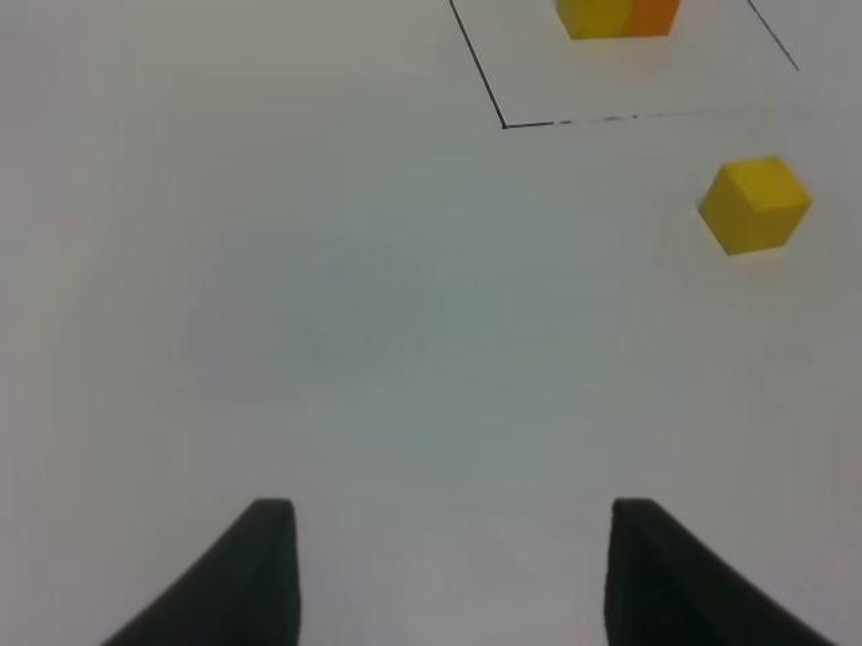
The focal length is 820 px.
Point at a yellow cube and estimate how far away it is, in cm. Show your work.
Location: (754, 202)
Edges: (725, 165), (782, 244)
Apparent size = √((782 - 725)² + (244 - 165)²) = 97 px
Real size ≈ 5.7 cm
Depth = focal length × real size / apparent size = 820 × 5.7 / 97 = 48.2 cm
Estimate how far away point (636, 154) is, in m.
0.530
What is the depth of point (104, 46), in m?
0.570
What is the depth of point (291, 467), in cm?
38.6
